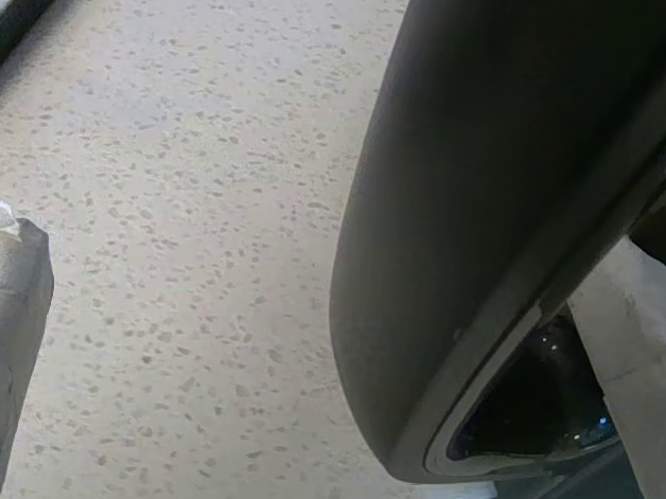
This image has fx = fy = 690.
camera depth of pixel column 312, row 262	241 mm
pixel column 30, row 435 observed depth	192 mm
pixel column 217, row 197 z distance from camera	255 mm
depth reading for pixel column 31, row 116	274 mm
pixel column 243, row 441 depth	200 mm
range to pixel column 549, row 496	152 mm
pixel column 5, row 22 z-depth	288 mm
